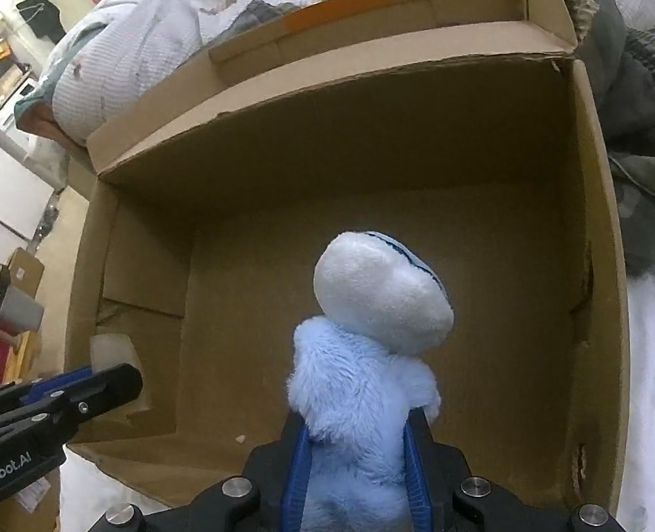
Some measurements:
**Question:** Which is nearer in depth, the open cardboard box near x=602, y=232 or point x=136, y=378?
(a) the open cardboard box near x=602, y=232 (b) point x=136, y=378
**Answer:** (a)

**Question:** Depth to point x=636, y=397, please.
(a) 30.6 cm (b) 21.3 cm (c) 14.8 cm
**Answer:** (c)

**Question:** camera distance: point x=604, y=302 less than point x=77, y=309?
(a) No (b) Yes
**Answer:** (b)

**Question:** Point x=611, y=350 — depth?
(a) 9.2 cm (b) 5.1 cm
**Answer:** (a)

